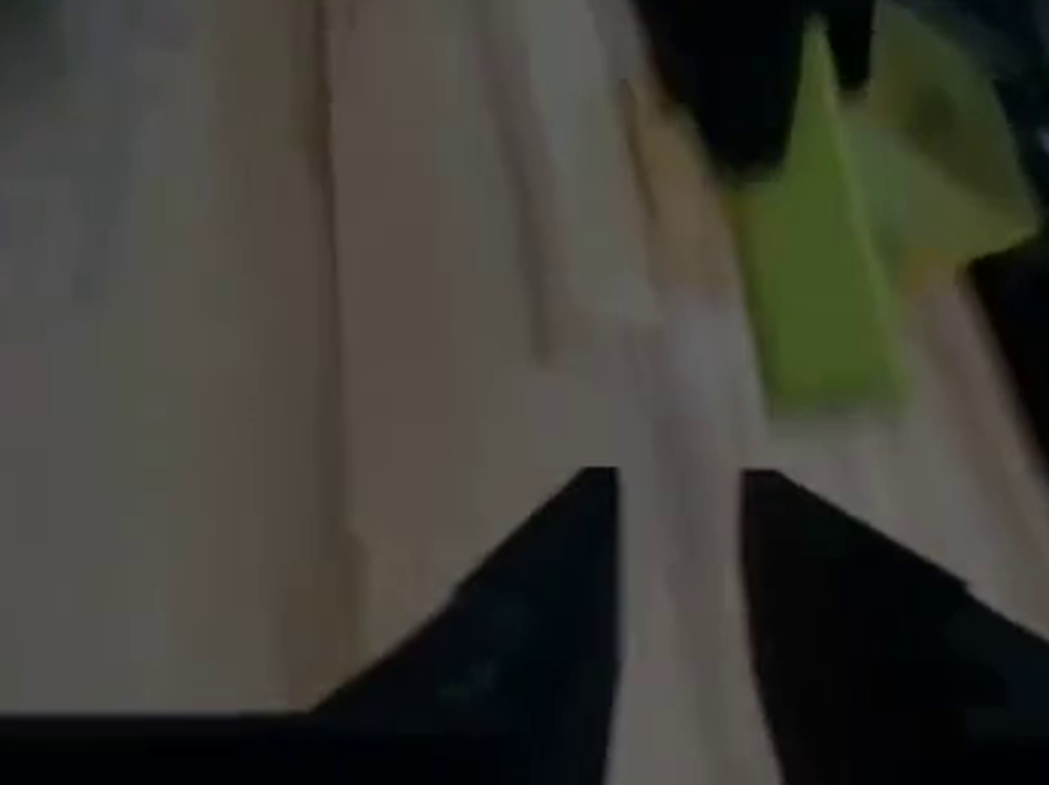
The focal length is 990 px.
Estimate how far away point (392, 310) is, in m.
0.316
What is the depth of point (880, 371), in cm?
16.3
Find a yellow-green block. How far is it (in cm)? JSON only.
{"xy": [811, 268], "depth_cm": 17.1}
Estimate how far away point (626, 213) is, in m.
0.409
